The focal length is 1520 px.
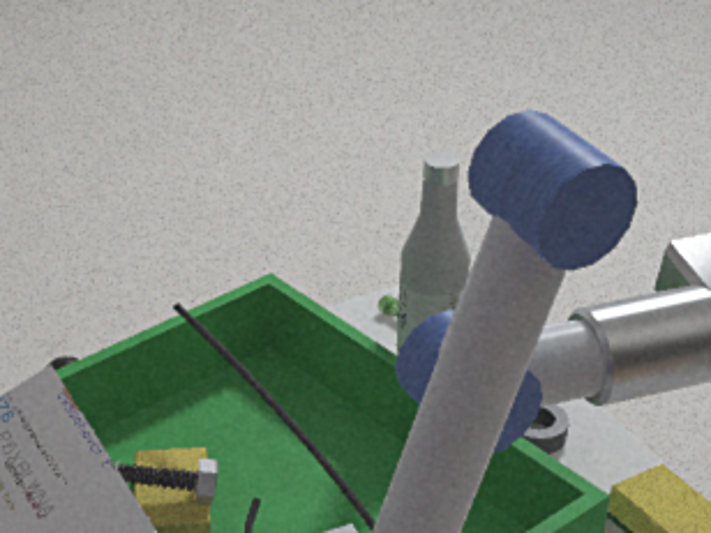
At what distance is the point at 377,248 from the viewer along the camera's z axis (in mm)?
2848

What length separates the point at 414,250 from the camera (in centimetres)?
128.2

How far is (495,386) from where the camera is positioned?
745 mm

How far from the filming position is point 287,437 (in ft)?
4.273

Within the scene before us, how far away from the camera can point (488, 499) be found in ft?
4.063

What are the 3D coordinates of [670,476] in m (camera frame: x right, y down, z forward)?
(0.252, 0.169, 1.226)

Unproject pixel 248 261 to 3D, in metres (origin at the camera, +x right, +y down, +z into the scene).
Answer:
(-0.199, -0.009, 2.799)

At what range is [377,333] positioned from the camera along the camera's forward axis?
4.727 feet

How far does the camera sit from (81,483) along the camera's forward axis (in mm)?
1065

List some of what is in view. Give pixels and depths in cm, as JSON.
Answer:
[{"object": "bolt", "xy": [176, 478], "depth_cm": 117.2}, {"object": "sponge", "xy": [670, 520], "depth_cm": 118.2}]

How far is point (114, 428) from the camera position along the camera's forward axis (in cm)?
130.7
